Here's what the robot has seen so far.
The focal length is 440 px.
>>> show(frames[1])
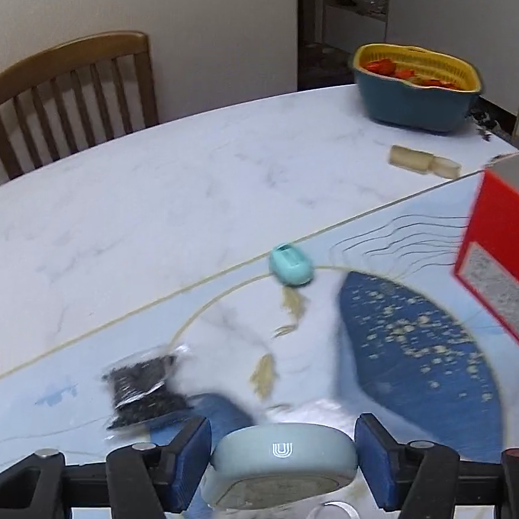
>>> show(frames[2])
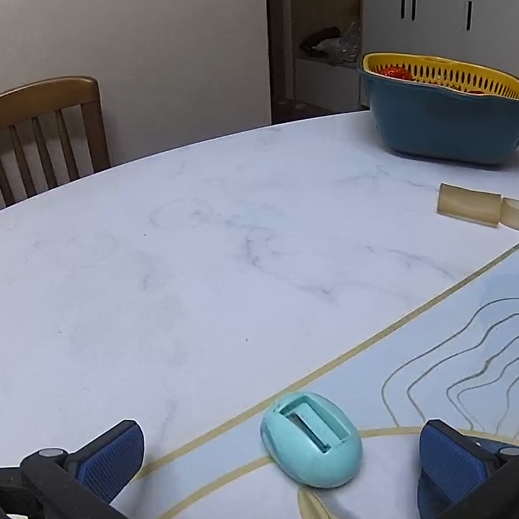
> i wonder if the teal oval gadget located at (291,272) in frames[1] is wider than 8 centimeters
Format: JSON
{"estimate": false}
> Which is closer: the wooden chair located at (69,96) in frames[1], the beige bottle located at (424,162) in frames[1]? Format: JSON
{"estimate": "beige bottle"}
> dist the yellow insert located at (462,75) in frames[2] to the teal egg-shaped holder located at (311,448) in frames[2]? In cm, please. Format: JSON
{"estimate_cm": 46.1}
